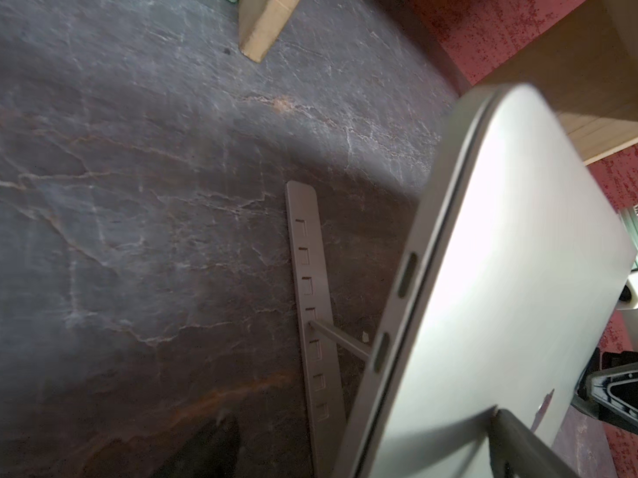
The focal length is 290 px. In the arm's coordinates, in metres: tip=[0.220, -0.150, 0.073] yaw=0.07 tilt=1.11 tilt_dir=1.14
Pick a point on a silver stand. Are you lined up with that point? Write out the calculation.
Silver stand: at (323, 335)
Spot straight below the gripper: (362, 424)
Gap right in the picture: about 0.029 m, ignoring height (the point only appears left of the landing spot because of the viewpoint)
Gap up in the picture: about 0.039 m
Picture right, in the arm's axes = (cos(yaw), sin(yaw)) = (cos(0.07), sin(0.07)) = (0.998, 0.070)
Picture up, in the arm's axes = (-sin(yaw), cos(yaw)) = (-0.070, 0.998)
Move = gap right * picture right + gap up * picture up = 0.029 * (0.998, 0.070) + 0.039 * (-0.070, 0.998) = (0.026, 0.041) m
Goal = tip + move = (0.220, -0.150) + (0.026, 0.041) = (0.246, -0.109) m
Distance to move = sqrt(0.026^2 + 0.041^2) = 0.049 m
Lined up (within 0.02 m)? 0.049 >= 0.02, so no
